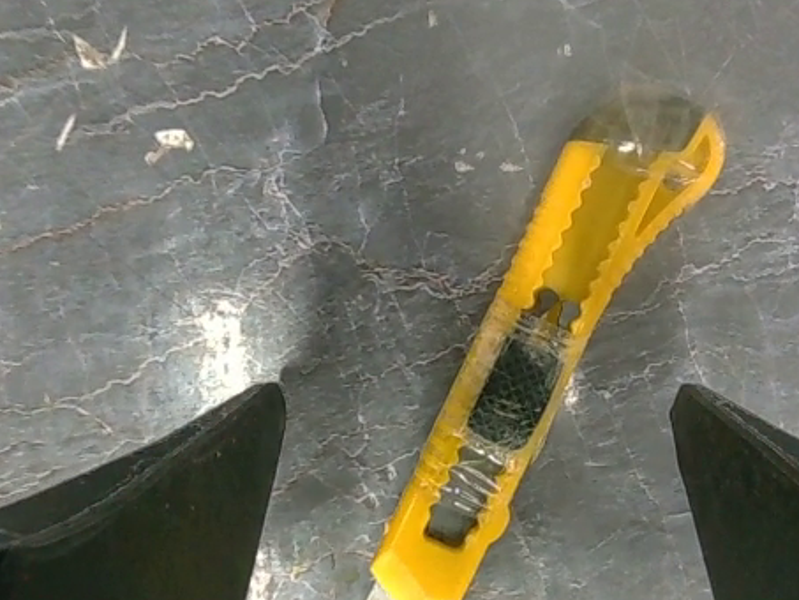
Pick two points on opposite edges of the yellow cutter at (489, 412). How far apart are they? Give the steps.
True size ~ 12.6 cm
Edges: (384, 589), (678, 99)
Size in the image = sqrt((678 - 384)**2 + (589 - 99)**2) = 571 px
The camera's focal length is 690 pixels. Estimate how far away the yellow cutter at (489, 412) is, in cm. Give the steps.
Depth = focal length * true size / size in the image = 690 * 12.6 / 571 = 15.2 cm
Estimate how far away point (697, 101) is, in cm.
15.7
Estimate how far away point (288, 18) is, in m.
0.151
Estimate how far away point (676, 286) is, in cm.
16.0
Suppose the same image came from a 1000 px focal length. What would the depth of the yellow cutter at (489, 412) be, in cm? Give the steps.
Depth = focal length * true size / size in the image = 1000 * 12.6 / 571 = 22.1 cm
